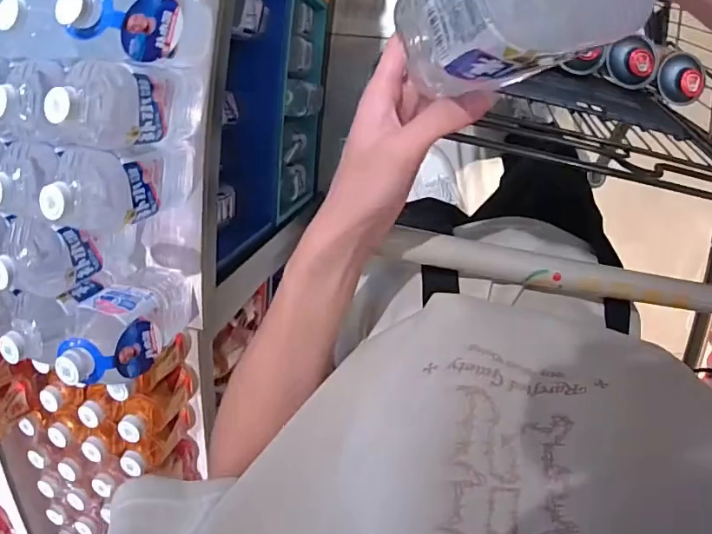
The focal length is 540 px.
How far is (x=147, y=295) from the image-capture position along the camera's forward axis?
1.843 feet

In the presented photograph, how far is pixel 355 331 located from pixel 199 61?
0.344 m

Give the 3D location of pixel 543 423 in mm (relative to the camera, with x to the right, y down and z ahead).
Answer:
(101, 90, 277)

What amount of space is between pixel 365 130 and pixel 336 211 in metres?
0.054

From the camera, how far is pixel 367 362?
14.28 inches

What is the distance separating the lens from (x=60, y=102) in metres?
0.374

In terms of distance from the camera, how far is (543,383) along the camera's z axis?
30.7 cm

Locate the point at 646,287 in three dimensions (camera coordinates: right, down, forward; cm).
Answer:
(24.2, 2.3, 40.3)

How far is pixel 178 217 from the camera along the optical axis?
63.1cm

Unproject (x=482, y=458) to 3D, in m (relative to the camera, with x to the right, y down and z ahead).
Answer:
(0.062, 0.099, 0.255)

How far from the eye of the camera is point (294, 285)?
1.201 ft

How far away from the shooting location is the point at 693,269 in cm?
128.4

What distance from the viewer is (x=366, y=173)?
1.043ft

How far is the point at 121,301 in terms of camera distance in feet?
1.726
